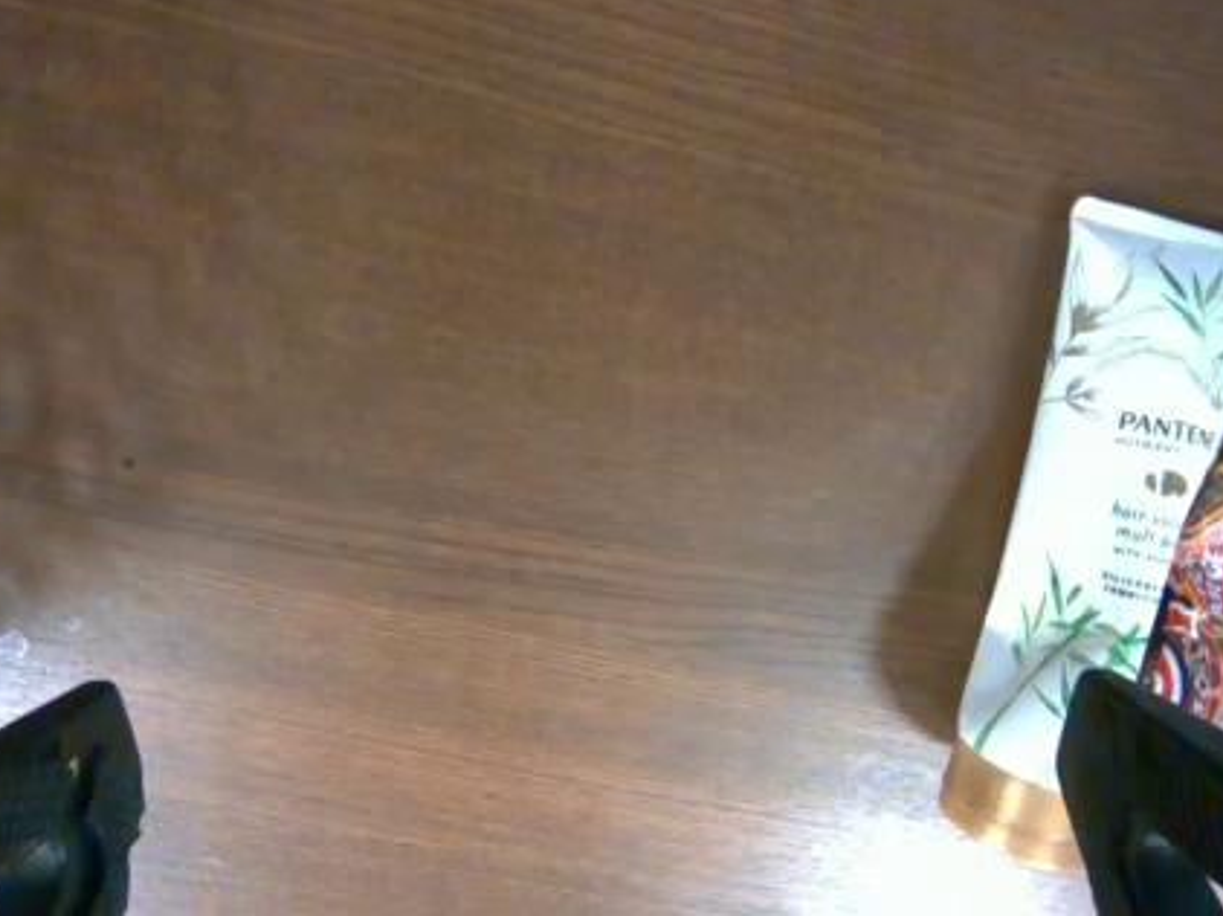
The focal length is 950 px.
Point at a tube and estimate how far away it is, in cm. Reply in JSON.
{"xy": [1172, 291], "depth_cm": 29.6}
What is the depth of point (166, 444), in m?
0.326
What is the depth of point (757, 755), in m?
0.352
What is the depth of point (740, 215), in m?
0.312
